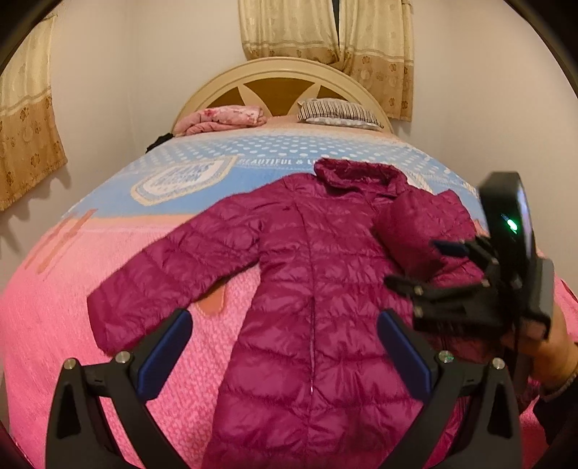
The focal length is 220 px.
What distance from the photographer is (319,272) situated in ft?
0.834

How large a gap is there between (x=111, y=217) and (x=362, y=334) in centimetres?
56.4

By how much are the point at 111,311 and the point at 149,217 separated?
262 millimetres

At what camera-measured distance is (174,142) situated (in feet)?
3.346

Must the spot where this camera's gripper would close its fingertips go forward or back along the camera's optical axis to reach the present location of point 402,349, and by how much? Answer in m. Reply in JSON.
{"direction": "back", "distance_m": 0.054}

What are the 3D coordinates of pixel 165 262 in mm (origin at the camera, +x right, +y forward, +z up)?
(-166, 282, -25)

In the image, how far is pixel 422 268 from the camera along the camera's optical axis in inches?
8.74

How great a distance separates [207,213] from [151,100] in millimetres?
1950

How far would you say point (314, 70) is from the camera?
1306 mm

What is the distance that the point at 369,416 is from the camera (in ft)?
0.440

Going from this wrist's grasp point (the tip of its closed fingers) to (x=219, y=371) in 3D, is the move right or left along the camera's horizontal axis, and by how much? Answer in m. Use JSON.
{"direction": "left", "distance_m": 0.061}

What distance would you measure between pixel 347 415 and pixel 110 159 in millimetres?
2134

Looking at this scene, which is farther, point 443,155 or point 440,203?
point 443,155

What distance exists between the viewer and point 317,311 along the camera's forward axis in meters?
0.218

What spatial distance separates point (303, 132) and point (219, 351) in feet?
3.732

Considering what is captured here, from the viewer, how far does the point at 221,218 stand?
36.0cm

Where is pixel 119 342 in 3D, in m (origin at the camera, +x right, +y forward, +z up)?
(-0.176, 0.173, -0.105)

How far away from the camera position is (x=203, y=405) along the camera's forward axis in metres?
0.157

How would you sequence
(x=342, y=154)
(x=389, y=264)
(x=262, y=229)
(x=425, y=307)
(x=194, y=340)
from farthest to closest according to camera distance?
1. (x=342, y=154)
2. (x=262, y=229)
3. (x=389, y=264)
4. (x=194, y=340)
5. (x=425, y=307)

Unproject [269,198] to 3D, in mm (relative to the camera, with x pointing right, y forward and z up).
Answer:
(-24, 404, 87)

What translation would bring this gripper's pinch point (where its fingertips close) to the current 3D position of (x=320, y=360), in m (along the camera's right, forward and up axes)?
(0.036, 0.051, -0.071)

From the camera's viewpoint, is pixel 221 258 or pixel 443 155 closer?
pixel 221 258

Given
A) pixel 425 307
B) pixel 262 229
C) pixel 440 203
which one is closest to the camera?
pixel 425 307

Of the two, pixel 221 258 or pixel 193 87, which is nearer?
pixel 221 258

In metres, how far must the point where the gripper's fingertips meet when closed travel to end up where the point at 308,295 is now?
0.108

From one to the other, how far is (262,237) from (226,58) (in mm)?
1839

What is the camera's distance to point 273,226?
1.062 ft
